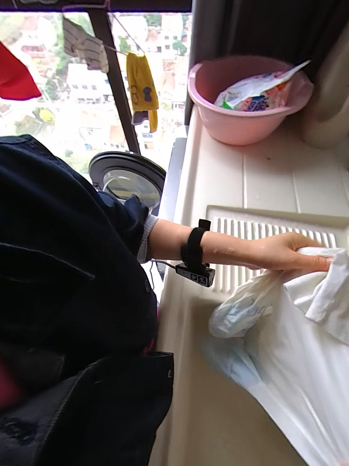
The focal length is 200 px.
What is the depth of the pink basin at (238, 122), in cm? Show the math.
Edges: (187, 88), (313, 88)
True span ~ 40.1 cm
Apparent span = 313 - 187 = 126 px
Depth = focal length * true span / apparent span = 200 * 40.1 / 126 = 63.7 cm
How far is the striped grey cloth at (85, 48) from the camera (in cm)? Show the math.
Edges: (63, 15), (106, 73)
True span ~ 26.4 cm
Apparent span = sqrt((106 - 63)**2 + (73 - 15)**2) = 72 px
Depth = focal length * true span / apparent span = 200 * 26.4 / 72 = 73.3 cm
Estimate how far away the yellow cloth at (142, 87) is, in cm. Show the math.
Edges: (140, 55), (150, 132)
True span ~ 33.3 cm
Apparent span = sqrt((150 - 140)**2 + (132 - 55)**2) = 78 px
Depth = focal length * true span / apparent span = 200 * 33.3 / 78 = 85.4 cm
